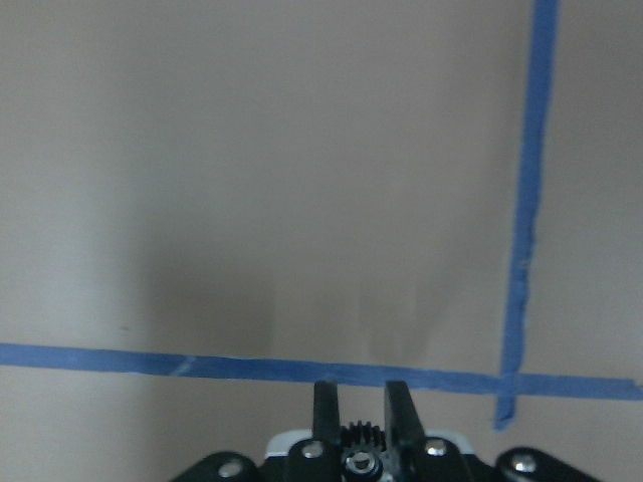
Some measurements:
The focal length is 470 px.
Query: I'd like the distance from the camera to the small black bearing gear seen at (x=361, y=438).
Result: around 15.2 centimetres
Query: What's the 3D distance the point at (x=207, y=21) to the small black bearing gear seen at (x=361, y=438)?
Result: around 16.1 centimetres
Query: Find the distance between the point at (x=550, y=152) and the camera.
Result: around 18.6 centimetres
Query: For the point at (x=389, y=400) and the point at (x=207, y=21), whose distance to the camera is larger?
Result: the point at (x=207, y=21)
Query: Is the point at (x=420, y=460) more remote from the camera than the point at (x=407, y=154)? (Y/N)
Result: N
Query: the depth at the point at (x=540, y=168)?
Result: around 18.7 centimetres
